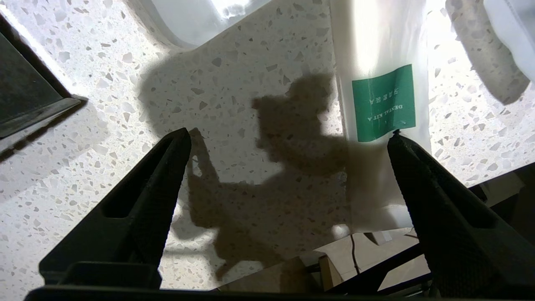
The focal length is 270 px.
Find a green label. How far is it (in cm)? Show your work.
Location: (383, 102)
Endpoints: (355, 106), (414, 100)
Size in the image = sqrt((414 - 355)^2 + (106 - 100)^2) = 59 px
Real size ≈ 2.7 cm
Distance = focal length * real size / size in the image = 270 * 2.7 / 59 = 12.4 cm
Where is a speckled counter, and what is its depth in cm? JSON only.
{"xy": [234, 63], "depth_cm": 12.3}
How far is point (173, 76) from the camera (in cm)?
12.7
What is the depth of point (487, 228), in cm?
8.4
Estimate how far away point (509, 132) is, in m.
0.130
